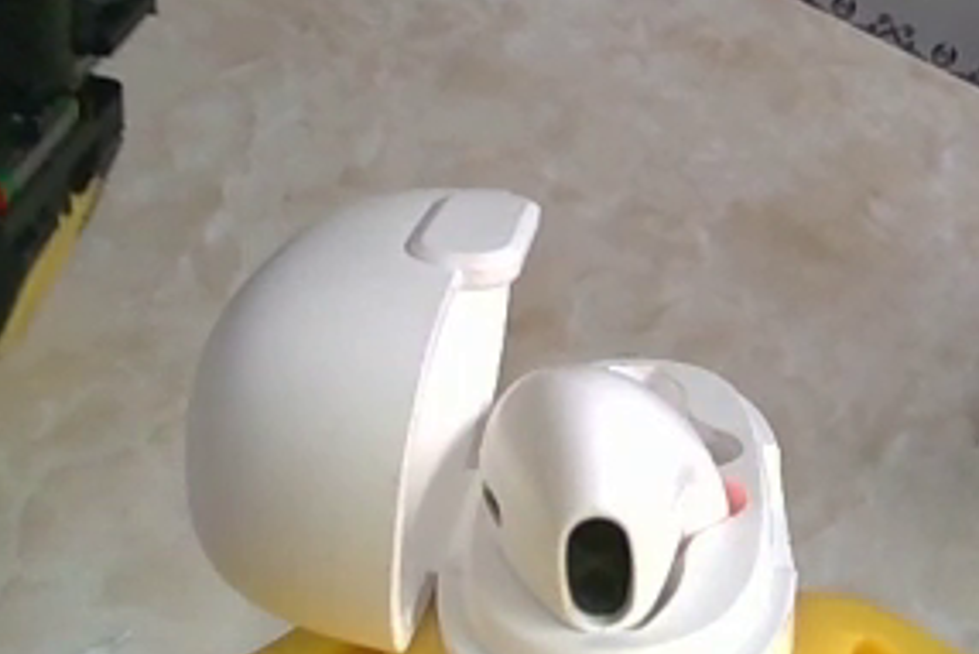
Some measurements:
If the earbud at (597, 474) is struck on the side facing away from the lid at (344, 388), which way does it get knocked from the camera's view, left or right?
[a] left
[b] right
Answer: [a] left
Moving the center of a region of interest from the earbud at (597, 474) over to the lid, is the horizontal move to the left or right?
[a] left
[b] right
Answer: [a] left
